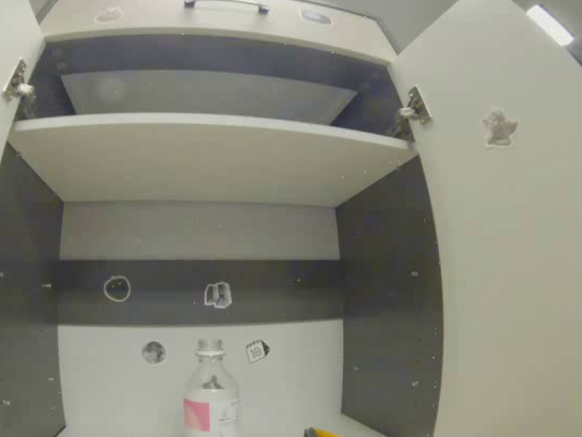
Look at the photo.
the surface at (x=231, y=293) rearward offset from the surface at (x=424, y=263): 5 in.
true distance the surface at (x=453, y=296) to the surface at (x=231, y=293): 15 in.
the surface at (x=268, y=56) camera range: 19 in.
